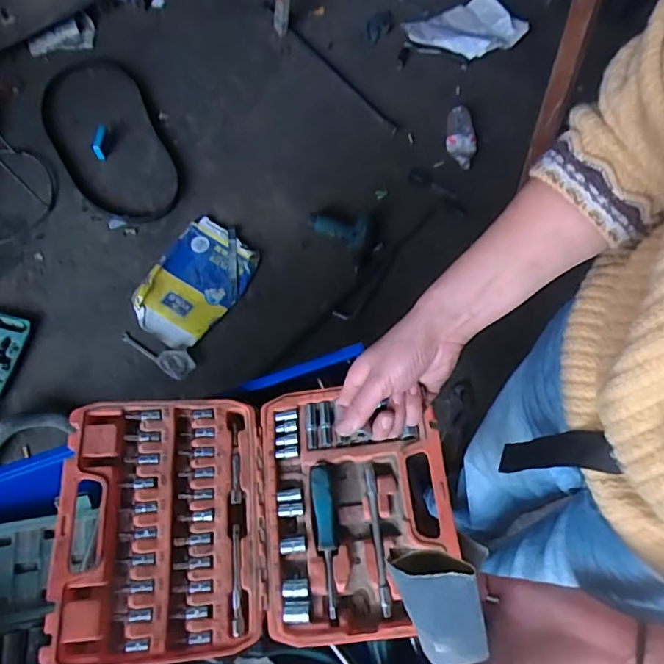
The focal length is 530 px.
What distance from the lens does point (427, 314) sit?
0.426 meters

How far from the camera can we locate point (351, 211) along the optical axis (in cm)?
144.6

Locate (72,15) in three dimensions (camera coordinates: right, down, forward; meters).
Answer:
(-0.696, -0.847, 1.414)

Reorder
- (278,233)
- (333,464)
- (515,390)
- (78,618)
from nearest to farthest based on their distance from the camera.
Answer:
(78,618)
(333,464)
(515,390)
(278,233)

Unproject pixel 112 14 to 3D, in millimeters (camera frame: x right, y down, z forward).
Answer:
(-609, -879, 1461)

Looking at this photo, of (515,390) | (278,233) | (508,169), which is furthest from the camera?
(508,169)

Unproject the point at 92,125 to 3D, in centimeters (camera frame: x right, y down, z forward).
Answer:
(-65.3, -56.3, 143.8)

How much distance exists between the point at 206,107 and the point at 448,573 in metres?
1.459

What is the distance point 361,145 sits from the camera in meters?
1.585

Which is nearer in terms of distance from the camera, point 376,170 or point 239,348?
point 239,348

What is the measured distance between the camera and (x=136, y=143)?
1419mm

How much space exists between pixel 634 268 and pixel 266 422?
15.08 inches

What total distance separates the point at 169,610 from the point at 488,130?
1.565 meters

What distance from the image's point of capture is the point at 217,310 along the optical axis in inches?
52.71

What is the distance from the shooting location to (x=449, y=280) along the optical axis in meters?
0.421

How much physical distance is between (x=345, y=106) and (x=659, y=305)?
1496mm

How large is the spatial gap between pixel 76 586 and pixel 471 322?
42.5 cm

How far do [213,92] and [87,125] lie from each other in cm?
35.3

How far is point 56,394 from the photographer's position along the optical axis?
1.210 metres

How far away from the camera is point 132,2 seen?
1.469 m

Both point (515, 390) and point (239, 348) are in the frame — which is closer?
point (515, 390)

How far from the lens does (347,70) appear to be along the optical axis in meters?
1.653
